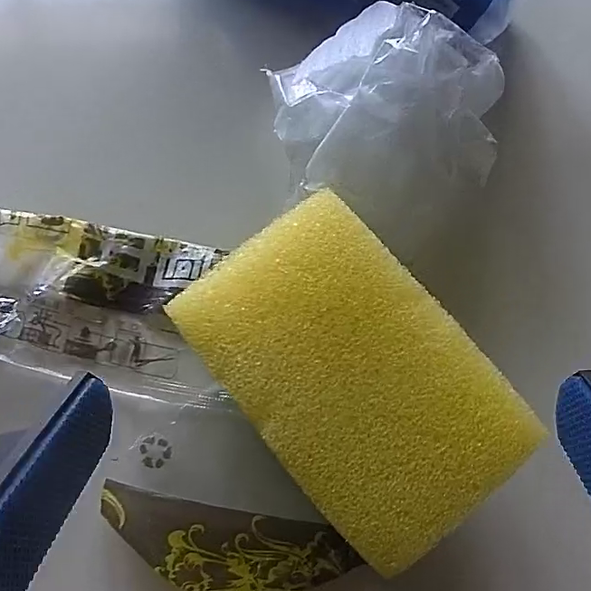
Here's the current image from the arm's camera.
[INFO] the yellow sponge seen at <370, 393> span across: 2 in.
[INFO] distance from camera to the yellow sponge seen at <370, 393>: 5 in.
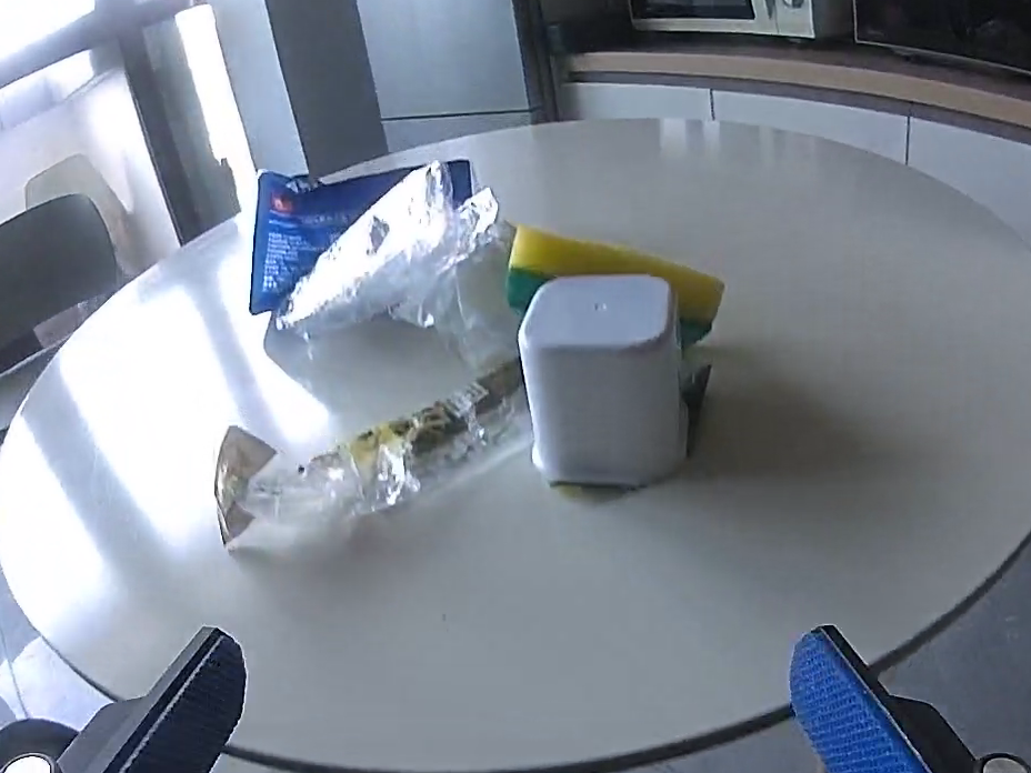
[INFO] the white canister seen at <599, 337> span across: 2 in.
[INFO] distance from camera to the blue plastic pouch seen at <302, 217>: 16 in.
